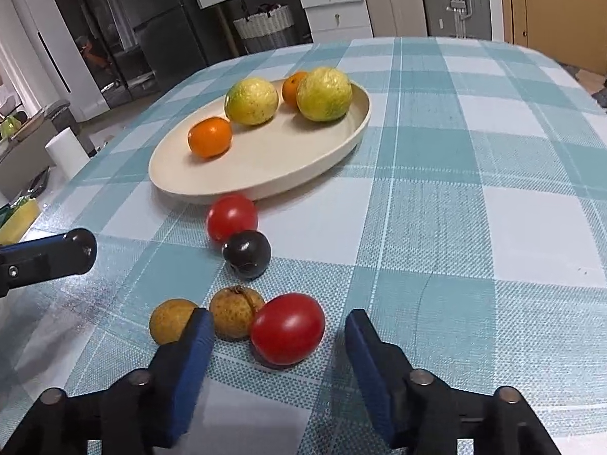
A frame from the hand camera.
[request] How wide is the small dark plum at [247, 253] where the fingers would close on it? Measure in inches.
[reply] 0.9 inches or so.
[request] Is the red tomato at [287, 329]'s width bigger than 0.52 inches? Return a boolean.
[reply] true
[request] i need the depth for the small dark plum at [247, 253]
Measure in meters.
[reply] Roughly 0.155 meters from the viewpoint.
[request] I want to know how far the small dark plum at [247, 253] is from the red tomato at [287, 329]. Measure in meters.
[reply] Estimated: 0.051 meters.
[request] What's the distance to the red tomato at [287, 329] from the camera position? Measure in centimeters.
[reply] Looks like 11.7 centimeters.
